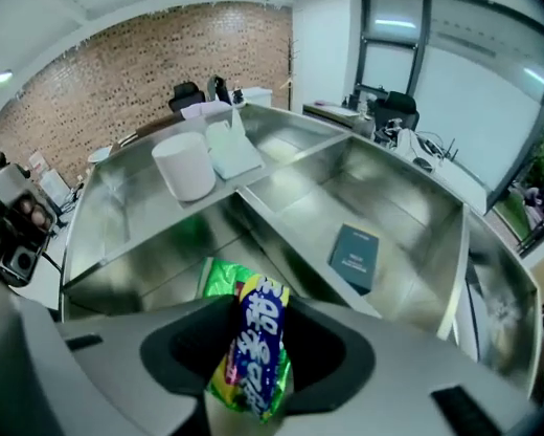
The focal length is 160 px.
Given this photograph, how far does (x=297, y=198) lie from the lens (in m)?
0.258

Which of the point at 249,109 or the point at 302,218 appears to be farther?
the point at 249,109

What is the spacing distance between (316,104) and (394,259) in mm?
2264

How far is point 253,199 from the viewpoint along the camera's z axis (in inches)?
5.75

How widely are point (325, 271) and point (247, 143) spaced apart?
27.9cm

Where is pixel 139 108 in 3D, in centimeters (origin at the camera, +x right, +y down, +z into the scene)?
(-234.9, -198.2, 192.8)

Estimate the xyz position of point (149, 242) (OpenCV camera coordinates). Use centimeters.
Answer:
(-11.9, 2.5, 12.8)

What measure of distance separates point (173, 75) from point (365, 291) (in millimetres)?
3535

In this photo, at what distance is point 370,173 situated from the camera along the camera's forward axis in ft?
0.836

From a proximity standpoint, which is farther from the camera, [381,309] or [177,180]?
[177,180]

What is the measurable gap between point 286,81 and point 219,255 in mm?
4120

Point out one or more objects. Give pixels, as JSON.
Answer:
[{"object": "packet", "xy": [257, 345]}]

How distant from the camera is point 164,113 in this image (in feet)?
7.406

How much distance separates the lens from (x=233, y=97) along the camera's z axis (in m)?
2.069

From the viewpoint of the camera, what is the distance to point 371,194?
10.24 inches

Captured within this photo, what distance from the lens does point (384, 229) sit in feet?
0.707

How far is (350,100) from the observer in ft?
5.310
